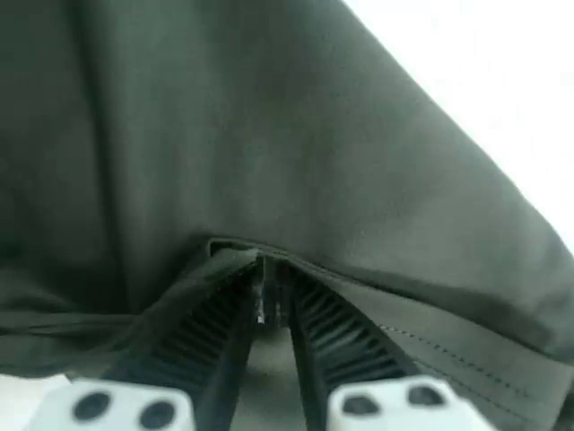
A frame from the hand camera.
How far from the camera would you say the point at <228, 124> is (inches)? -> Approximately 4.6in.
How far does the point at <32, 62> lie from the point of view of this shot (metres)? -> The point at <32, 62> sits about 0.112m away.
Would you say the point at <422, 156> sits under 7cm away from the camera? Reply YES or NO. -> NO
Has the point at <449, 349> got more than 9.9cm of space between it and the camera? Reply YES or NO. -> YES
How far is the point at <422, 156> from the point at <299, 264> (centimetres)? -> Somewhere around 5.0cm.
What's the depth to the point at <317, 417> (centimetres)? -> The depth is 8.3cm.
